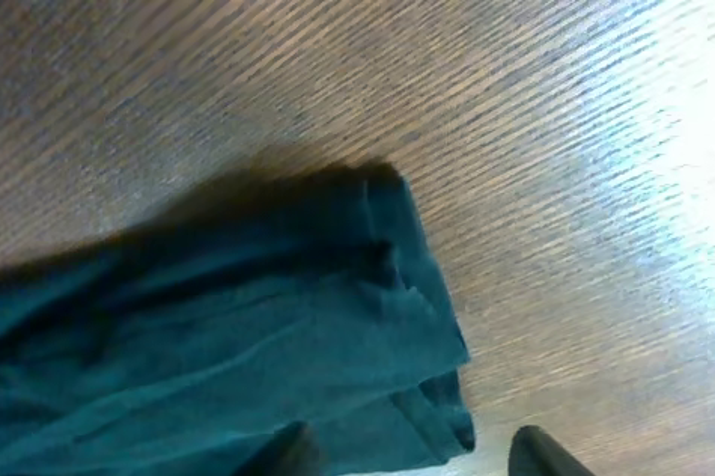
how far from the cloth located at x=133, y=356 are the gripper tips right now
Answer in millimetres. Return JSON. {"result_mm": 103}
